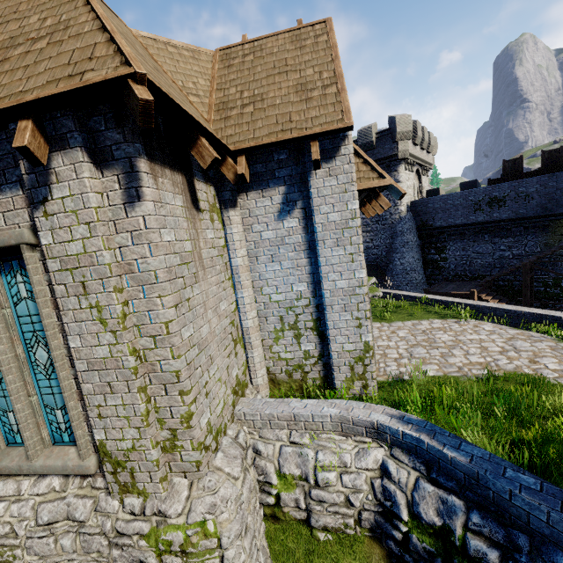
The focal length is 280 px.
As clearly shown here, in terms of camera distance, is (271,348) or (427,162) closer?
(271,348)

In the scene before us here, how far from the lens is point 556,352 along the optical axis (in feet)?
24.4

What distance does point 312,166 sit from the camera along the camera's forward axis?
5.98 metres

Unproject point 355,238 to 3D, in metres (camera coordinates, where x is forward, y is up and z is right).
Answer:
(6.10, 0.92, 1.61)

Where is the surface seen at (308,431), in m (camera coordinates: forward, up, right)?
(5.48, -2.92, 0.52)

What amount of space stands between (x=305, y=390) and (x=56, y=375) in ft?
16.8

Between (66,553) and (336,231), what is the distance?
24.3 ft

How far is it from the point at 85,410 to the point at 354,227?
591 centimetres

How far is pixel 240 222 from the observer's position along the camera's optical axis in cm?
650

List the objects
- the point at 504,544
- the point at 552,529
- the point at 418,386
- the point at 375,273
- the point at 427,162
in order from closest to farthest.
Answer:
the point at 552,529 → the point at 504,544 → the point at 418,386 → the point at 375,273 → the point at 427,162

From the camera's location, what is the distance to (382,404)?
249 inches

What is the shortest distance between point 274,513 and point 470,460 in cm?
349

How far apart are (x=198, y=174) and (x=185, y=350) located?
11.0 ft

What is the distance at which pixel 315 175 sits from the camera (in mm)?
6000

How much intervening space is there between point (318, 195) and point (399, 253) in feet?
68.8

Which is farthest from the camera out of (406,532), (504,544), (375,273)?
(375,273)

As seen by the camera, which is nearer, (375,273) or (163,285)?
(163,285)

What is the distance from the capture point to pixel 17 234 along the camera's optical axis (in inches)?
156

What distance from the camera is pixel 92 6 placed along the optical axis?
3836 mm

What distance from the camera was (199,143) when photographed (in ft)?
15.0

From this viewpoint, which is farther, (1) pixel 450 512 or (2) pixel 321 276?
(2) pixel 321 276

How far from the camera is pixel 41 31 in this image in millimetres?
3947

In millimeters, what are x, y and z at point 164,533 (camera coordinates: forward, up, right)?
(4195, -3756, -1737)
